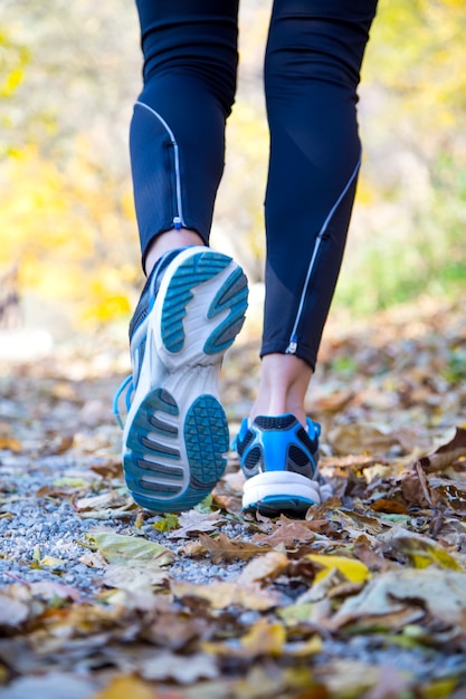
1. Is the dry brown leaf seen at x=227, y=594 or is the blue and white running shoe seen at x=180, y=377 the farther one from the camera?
The blue and white running shoe
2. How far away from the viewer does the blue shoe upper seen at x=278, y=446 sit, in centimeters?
128.8cm
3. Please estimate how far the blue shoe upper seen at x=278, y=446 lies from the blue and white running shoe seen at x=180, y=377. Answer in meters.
0.163m
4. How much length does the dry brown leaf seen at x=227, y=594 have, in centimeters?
8.7cm
